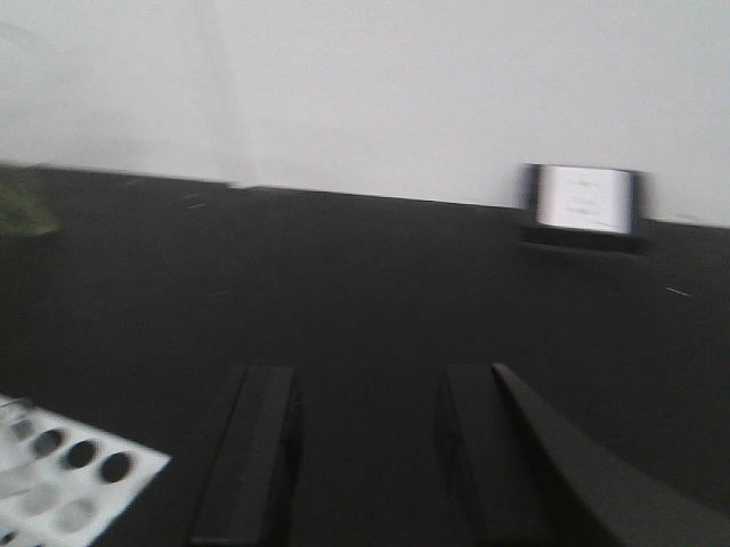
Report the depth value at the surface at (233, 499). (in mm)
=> That's 79mm.
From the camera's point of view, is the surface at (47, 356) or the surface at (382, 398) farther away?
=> The surface at (47, 356) is more distant.
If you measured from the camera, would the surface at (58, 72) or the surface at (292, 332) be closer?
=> The surface at (292, 332) is closest.
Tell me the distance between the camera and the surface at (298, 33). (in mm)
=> Close to 768mm.
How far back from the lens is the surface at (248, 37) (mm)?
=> 792mm, roughly.
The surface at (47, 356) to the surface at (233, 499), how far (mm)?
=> Looks like 623mm.
